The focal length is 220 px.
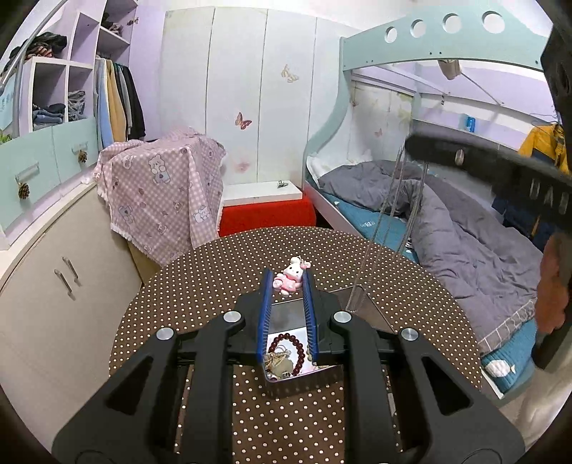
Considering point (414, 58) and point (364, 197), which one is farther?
point (364, 197)

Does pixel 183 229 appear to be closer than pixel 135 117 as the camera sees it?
Yes

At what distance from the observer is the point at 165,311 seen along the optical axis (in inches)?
10.84

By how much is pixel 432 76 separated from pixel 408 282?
2.11m

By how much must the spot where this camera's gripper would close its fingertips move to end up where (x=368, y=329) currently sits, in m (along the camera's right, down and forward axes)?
(0.029, 0.004, -0.062)

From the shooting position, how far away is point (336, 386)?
19.6cm

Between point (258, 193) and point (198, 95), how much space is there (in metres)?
0.83

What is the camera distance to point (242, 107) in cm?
140.5

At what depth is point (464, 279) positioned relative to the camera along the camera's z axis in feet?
1.98

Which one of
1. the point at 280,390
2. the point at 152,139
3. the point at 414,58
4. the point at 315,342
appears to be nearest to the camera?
the point at 315,342

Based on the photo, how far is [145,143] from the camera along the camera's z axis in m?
0.99

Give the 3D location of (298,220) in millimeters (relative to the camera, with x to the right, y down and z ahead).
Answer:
(79, -6, 1550)

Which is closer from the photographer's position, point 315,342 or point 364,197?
point 315,342

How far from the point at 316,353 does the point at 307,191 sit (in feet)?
5.46

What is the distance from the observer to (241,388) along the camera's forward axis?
0.629 feet

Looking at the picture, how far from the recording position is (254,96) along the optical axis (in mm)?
1392

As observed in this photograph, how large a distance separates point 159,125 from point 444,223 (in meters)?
1.76

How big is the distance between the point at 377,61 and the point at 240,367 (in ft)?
5.02

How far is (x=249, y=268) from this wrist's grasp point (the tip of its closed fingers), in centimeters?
26.3

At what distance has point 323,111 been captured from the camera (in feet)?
5.14

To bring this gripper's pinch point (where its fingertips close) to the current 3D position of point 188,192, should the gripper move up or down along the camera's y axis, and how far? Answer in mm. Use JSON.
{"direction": "up", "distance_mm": 158}

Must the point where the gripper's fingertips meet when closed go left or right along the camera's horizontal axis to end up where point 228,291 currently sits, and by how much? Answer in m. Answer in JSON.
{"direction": "left", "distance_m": 0.093}

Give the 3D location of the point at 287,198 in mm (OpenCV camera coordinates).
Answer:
(7, -150, 1486)

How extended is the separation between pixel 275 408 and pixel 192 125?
1.61 meters

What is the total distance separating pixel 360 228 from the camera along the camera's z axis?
107.3 cm

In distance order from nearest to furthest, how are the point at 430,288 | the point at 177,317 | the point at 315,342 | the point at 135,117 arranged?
the point at 315,342, the point at 177,317, the point at 430,288, the point at 135,117

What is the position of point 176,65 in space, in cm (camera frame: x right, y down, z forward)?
(-76.4, -107.8, 109.7)
